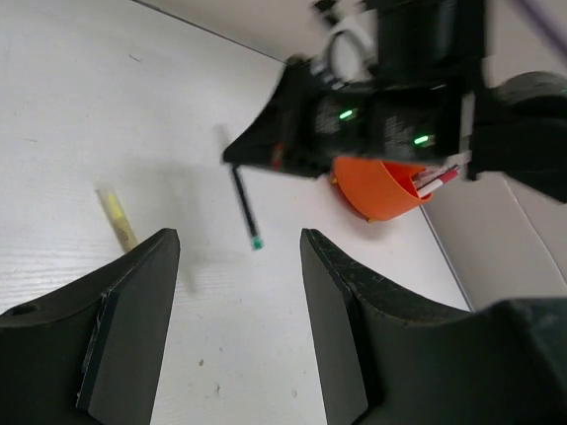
Please report the left/right offset of the yellow marker located at 116,218 from the gripper. Use m. No need to be exact. Return JSON. Use signs: + is right. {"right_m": -0.12}
How far forward until the jaws are level with the yellow marker located at 116,218, in m? No need to be exact. Return JSON. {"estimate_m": 0.13}
